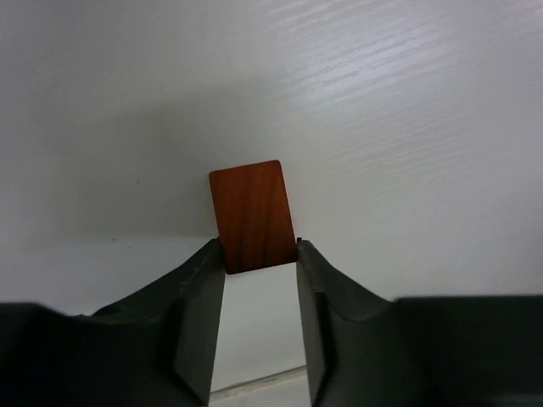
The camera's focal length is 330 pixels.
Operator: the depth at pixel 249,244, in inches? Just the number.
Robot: 5.3
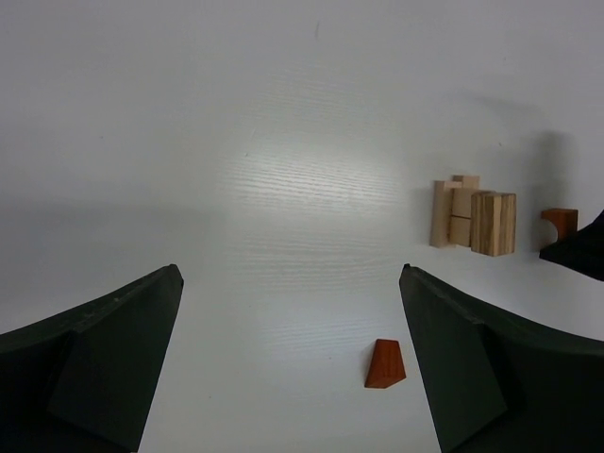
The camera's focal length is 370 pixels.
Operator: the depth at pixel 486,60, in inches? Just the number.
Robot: 16.2
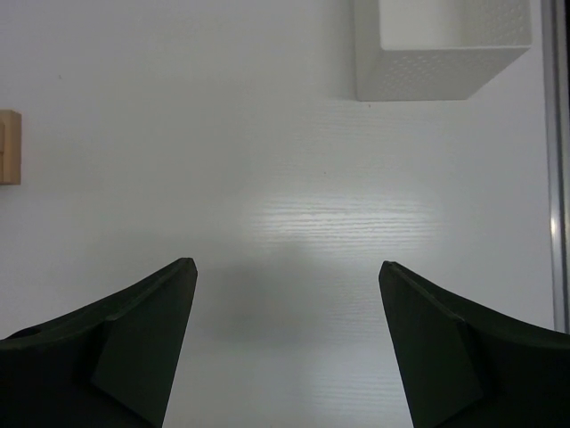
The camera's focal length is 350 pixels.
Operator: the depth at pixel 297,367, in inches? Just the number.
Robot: 13.7
